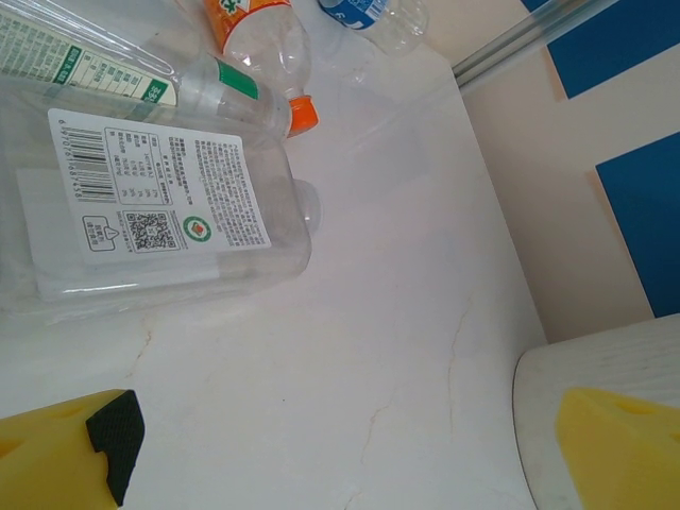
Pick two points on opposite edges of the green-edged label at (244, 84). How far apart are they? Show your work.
Physical span ~ 2.6 cm
Edges: (219, 70), (258, 92)
Span in pixels = sqrt((258 - 219)**2 + (92 - 70)**2) = 45 px
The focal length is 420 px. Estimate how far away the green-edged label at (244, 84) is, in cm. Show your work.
Distance = focal length * physical span / span in pixels = 420 * 2.6 / 45 = 24.3 cm
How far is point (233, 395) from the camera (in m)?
0.22
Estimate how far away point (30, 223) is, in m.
0.13
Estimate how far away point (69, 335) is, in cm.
17.4
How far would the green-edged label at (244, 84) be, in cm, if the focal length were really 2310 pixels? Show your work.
Distance = focal length * physical span / span in pixels = 2310 * 2.6 / 45 = 133.5 cm
